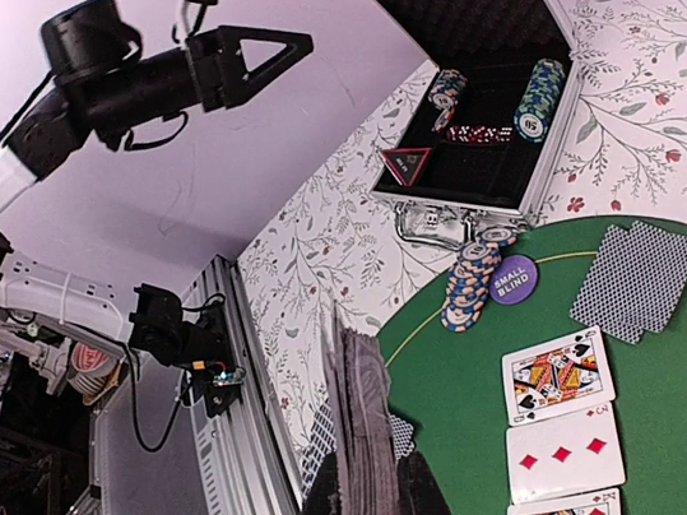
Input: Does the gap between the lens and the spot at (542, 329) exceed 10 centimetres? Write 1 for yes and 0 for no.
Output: 1
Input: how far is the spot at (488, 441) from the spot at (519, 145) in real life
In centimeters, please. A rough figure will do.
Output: 29 centimetres
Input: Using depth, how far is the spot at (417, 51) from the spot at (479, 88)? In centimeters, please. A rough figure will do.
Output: 24 centimetres
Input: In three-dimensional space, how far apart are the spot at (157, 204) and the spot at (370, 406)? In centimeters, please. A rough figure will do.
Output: 70 centimetres
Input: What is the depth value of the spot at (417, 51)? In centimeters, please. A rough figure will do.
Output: 68 centimetres
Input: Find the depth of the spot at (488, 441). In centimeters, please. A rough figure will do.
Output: 31 centimetres
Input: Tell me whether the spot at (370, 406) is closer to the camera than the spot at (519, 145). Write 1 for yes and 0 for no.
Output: 1
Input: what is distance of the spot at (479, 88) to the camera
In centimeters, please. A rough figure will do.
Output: 49 centimetres
